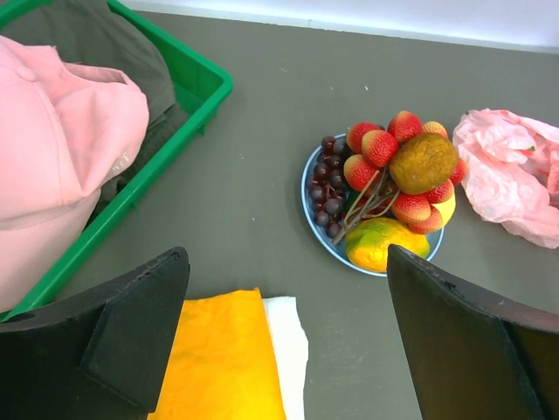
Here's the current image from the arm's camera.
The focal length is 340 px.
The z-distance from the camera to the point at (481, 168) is 448 millimetres.
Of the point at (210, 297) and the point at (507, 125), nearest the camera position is the point at (210, 297).
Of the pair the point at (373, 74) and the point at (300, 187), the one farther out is the point at (373, 74).
